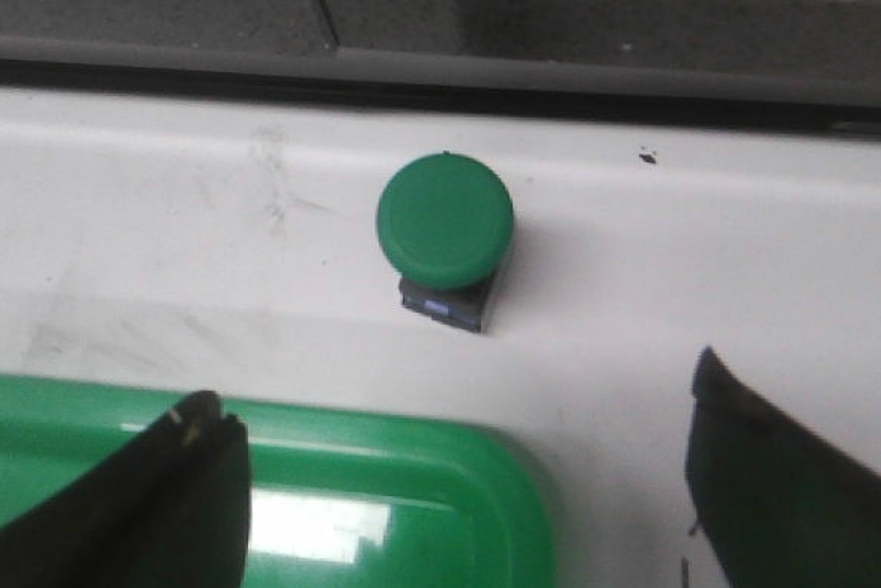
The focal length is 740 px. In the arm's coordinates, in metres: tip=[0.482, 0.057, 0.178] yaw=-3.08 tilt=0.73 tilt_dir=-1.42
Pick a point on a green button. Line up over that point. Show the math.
Green button: at (444, 223)
Spot straight below the gripper: (496, 477)
Error right in the picture ~ -0.010 m
Error up in the picture ~ 0.065 m
Picture right, in the arm's axes = (cos(yaw), sin(yaw)) = (cos(-3.08), sin(-3.08)) = (-0.998, -0.062)
Picture up, in the arm's axes = (-sin(yaw), cos(yaw)) = (0.062, -0.998)
Move = error right * picture right + error up * picture up = -0.010 * (-0.998, -0.062) + 0.065 * (0.062, -0.998) = (0.014, -0.064) m
Goal = tip + move = (0.482, 0.057) + (0.014, -0.064) = (0.496, -0.007) m
Distance to move = sqrt(0.014**2 + (-0.064)**2) = 0.066 m
Lined up to begin with (within 0.02 m)? 0.066 >= 0.02, so no
